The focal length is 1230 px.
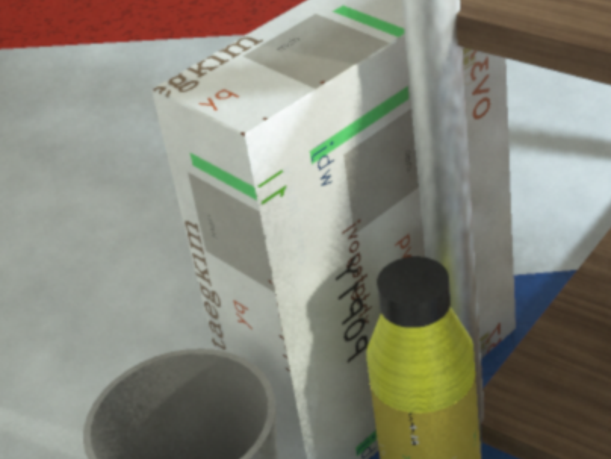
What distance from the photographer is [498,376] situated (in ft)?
2.040

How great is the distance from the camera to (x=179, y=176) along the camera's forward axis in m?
0.515

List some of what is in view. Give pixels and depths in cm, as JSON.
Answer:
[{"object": "bottle", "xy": [424, 399], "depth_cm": 51.5}, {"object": "cup", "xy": [182, 444], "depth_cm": 56.4}, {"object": "box", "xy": [324, 205], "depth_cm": 50.7}]

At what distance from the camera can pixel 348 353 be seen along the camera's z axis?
0.561 m

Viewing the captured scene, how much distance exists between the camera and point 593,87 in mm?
840

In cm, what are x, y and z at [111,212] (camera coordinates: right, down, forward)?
(-12.4, -1.1, 79.7)

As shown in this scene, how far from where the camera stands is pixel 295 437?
1.859ft

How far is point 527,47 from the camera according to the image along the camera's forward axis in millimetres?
447

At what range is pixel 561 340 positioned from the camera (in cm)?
63.6

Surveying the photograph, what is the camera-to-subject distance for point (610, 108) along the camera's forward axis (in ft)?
2.682

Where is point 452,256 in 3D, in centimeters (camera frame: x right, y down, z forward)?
(6.4, 1.2, 52.7)
